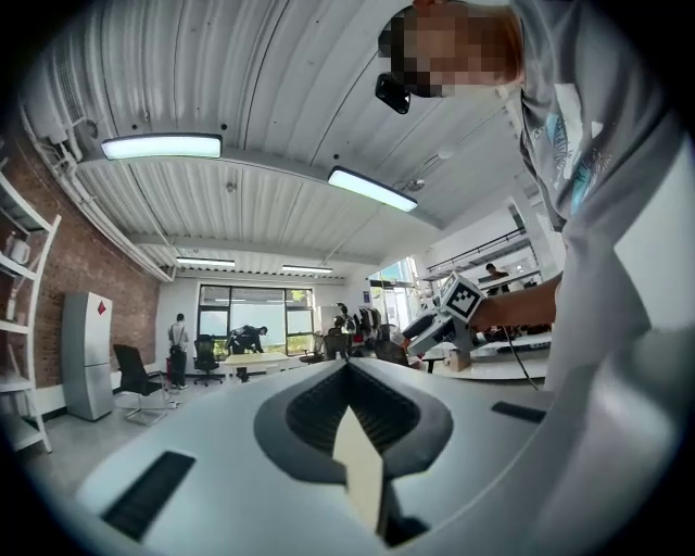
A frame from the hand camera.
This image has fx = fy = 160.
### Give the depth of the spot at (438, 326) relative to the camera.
11.6 in.

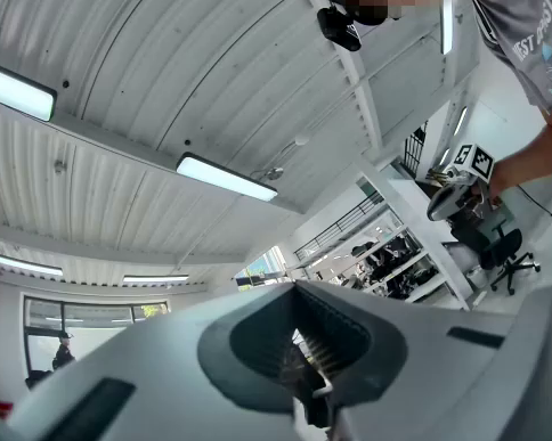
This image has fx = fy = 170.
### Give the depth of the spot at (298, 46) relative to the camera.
41.7 in.

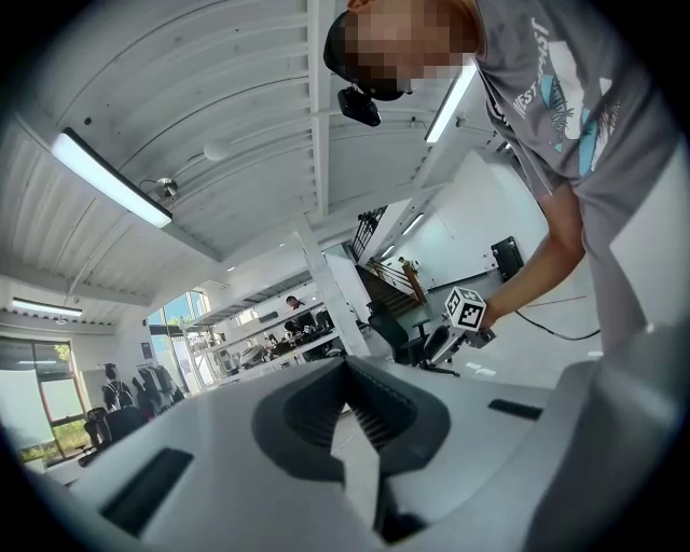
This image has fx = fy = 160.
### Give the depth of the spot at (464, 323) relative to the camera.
11.7 in.

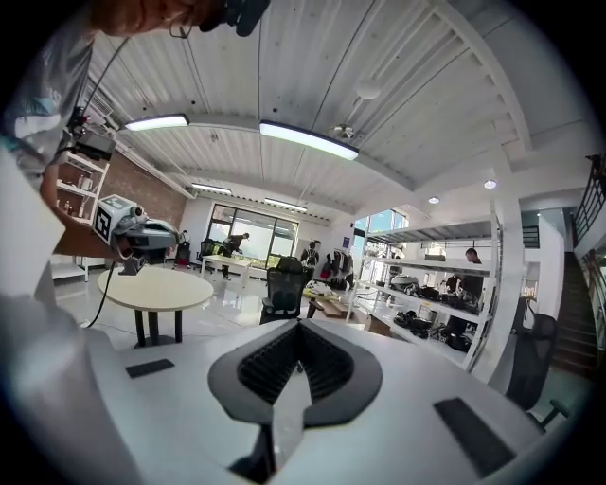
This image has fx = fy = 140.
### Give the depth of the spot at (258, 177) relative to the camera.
138.2 in.

